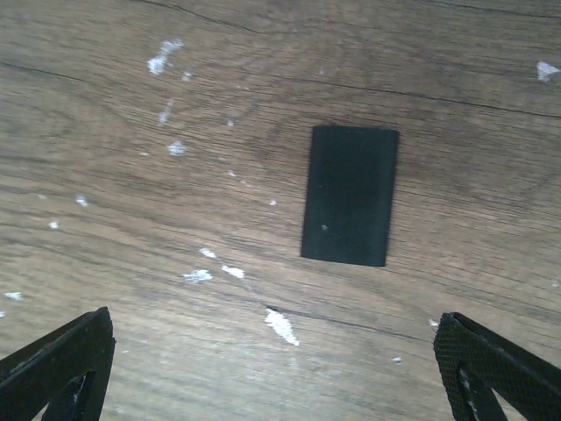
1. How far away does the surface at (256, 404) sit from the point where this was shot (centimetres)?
It's 18.0 cm away.
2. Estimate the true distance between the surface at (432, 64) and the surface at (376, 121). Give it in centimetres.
About 3.4 cm.
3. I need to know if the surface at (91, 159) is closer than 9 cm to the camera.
no
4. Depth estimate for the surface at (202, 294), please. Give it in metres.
0.180 m.
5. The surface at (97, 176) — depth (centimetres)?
Maybe 18.5 cm.
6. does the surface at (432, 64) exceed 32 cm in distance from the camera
no
